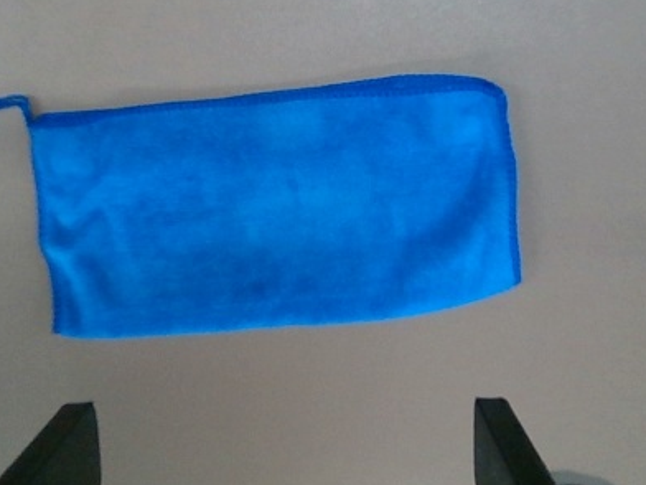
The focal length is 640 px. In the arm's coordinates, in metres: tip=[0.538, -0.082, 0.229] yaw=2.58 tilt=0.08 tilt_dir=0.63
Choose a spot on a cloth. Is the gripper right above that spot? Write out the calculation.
Cloth: at (348, 202)
Going straight down, the gripper lands at: (318, 207)
Error right in the image ≈ 0.018 m
Error up in the image ≈ 0.003 m
Image right, in the arm's axes = (cos(yaw), sin(yaw)) = (cos(2.58), sin(2.58)) = (-0.846, 0.533)
Image up, in the arm's axes = (-sin(yaw), cos(yaw)) = (-0.533, -0.846)
Move = error right * image right + error up * image up = 0.018 * (-0.846, 0.533) + 0.003 * (-0.533, -0.846) = (-0.017, 0.007) m
New position = tip + move = (0.538, -0.082) + (-0.017, 0.007) = (0.521, -0.075) m
Length of the move = sqrt((-0.017)^2 + 0.007^2) = 0.018 m
Lined up (within 0.02 m)? 0.018 < 0.02, so yes
